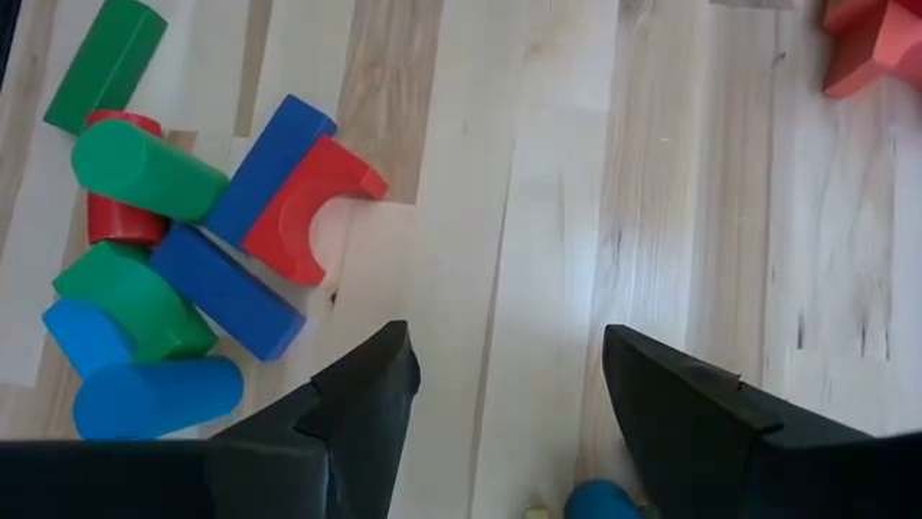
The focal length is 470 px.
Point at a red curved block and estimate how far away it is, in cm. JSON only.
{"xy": [332, 175], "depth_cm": 20.2}
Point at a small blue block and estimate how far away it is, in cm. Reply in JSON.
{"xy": [298, 123], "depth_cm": 21.9}
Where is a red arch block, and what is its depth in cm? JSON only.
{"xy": [879, 49], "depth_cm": 19.1}
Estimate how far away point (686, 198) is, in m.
0.219
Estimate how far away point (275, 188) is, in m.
0.216
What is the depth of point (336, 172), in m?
0.201
